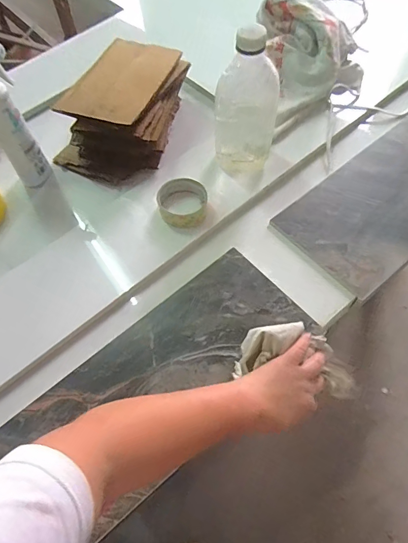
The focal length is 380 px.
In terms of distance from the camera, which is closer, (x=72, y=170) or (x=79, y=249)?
(x=79, y=249)

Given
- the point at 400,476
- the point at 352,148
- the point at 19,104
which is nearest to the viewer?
the point at 352,148

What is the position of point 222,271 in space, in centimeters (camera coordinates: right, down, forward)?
(2.9, 0.1, 59.9)

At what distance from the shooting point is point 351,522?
1.114m

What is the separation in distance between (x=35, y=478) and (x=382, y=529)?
1196 mm

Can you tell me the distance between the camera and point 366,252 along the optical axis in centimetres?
61.1

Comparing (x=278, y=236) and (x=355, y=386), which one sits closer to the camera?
(x=278, y=236)

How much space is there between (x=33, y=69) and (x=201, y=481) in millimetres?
1221

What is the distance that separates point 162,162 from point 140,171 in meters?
0.049

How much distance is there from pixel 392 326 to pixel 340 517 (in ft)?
2.131

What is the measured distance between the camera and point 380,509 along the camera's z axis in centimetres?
111.9

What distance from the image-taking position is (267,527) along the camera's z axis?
1.142 metres

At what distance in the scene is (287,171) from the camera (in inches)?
27.19

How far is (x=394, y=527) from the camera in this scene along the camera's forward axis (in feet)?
3.550

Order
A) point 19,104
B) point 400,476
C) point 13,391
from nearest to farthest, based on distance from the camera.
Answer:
point 13,391 < point 19,104 < point 400,476

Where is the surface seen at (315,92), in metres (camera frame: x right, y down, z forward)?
(0.209, -0.337, 0.744)

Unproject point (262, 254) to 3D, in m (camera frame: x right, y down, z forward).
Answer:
(0.092, -0.027, 0.611)

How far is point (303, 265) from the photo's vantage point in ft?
1.976

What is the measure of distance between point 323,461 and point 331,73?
3.621ft

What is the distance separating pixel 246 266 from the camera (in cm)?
60.2

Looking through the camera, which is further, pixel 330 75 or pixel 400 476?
pixel 400 476

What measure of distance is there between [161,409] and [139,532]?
978 millimetres

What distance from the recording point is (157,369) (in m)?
0.528
